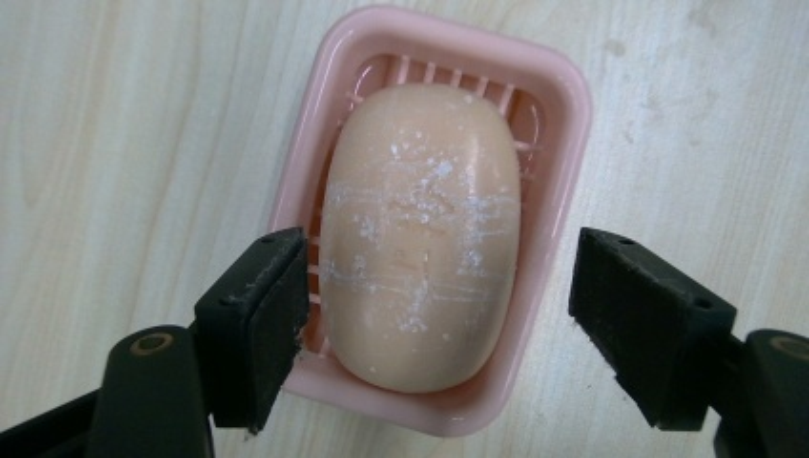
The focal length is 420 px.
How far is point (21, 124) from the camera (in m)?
0.16
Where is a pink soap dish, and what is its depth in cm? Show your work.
Location: (388, 46)
Edge pixels: (363, 413), (470, 29)
Size in the image = sqrt((470 - 363)**2 + (413 - 29)**2) = 399 px
Real size ~ 12.3 cm
Distance from the camera = focal length * real size / size in the image = 420 * 12.3 / 399 = 12.9 cm
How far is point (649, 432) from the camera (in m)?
0.15
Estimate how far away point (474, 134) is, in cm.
11.1
